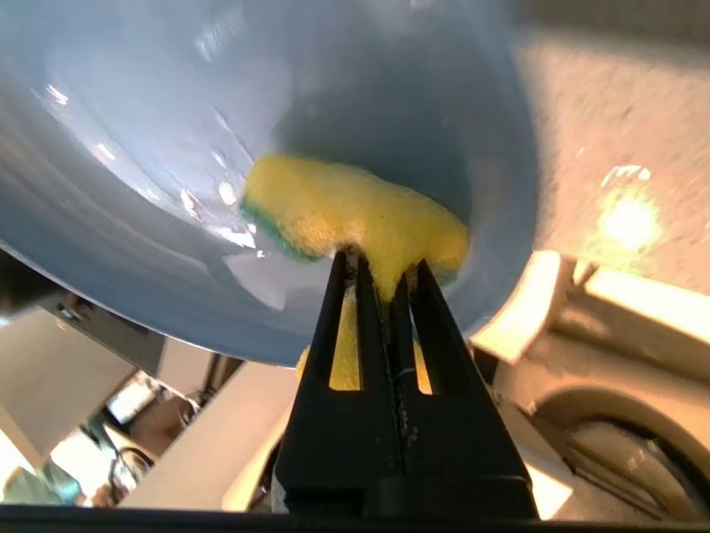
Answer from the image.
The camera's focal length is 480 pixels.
As for pixel <535, 383> and pixel <178, 487>, the farther away is pixel <535, 383>.
Between pixel <111, 326> and pixel <620, 106>, the one closer to the camera is pixel <620, 106>.
The segment joining pixel <684, 306> and pixel <178, 487> has a length of 1.23 m.
The estimated depth of pixel <261, 439> from the camera is 0.29 m.
The distance between the lens and pixel <587, 400> is 1.09 m.
In this image, the depth of pixel <684, 306> is roughly 1.13 m.
